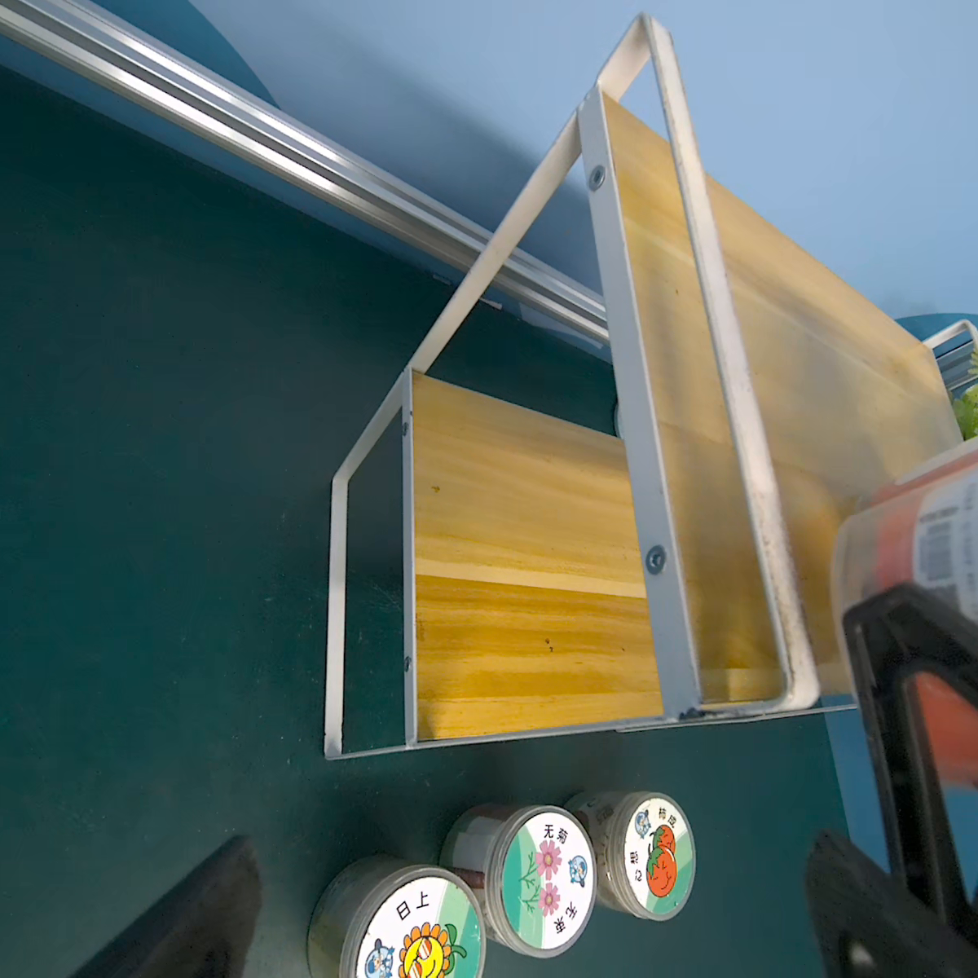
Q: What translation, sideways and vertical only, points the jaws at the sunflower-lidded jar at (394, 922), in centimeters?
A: The offset is 7.7 cm left and 22.8 cm down.
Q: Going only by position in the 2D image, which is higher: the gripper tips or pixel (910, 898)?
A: In the 2D image, the gripper tips appear higher than pixel (910, 898).
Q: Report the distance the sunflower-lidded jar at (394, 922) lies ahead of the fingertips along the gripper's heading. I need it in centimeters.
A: The sunflower-lidded jar at (394, 922): 11.4 cm.
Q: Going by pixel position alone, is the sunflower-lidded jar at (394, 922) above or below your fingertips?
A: In the photo, the sunflower-lidded jar at (394, 922) is below the fingertips.
